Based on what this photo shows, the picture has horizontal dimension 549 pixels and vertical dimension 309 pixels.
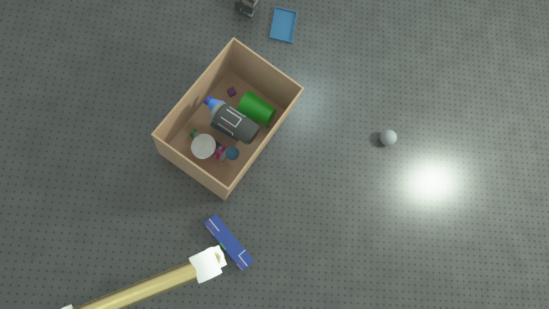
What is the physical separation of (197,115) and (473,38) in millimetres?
1135

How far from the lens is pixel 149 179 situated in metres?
1.301

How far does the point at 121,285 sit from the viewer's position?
3.990ft

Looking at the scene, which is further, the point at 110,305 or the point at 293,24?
the point at 293,24

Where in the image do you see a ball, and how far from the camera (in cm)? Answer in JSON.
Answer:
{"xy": [232, 153], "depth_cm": 127.6}

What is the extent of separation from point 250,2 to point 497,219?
3.803 feet

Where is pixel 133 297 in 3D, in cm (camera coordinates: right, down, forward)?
(-29.1, 29.5, 84.7)

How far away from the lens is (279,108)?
1.428m

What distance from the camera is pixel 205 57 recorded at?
4.692ft

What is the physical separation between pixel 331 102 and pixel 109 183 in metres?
0.790

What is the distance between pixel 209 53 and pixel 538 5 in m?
1.405

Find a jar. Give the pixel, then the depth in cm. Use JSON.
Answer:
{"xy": [234, 122], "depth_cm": 118.1}

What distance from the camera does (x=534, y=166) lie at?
1548 mm

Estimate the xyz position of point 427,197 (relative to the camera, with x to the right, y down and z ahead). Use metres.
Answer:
(0.540, 0.150, 1.446)

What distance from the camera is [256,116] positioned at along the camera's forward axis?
132.3 cm

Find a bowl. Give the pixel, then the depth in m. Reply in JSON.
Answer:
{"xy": [203, 146], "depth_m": 1.302}

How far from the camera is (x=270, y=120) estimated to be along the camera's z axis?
1354 mm

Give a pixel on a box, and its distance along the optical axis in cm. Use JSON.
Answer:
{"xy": [228, 242], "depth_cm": 126.1}

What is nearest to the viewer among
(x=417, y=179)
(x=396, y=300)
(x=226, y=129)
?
(x=226, y=129)

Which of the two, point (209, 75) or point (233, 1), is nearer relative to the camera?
point (209, 75)

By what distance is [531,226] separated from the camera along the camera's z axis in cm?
148.7
